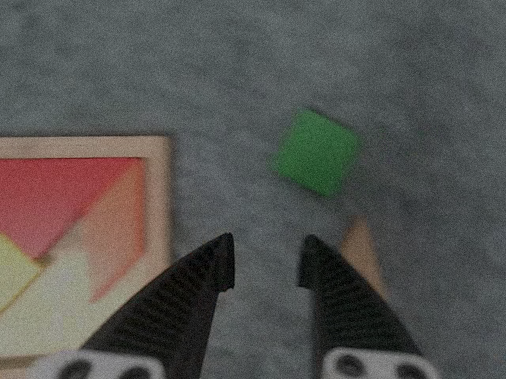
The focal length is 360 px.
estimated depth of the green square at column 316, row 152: 7 inches.
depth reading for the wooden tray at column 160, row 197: 7 inches.
